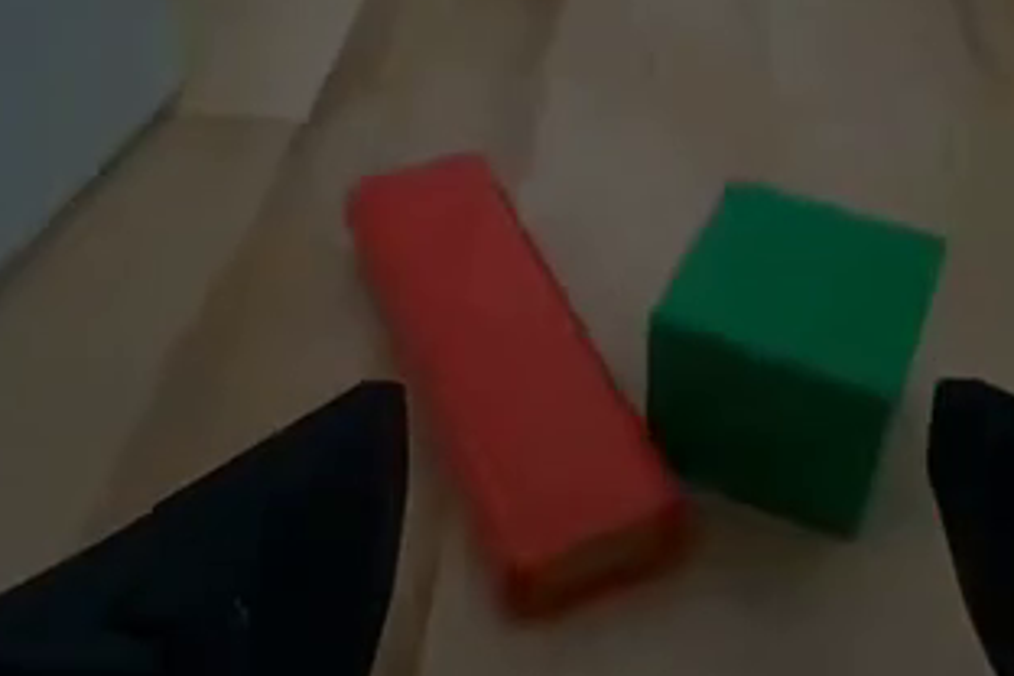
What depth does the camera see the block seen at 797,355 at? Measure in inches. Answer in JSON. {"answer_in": 4.9}
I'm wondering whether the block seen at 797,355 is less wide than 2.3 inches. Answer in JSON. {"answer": true}
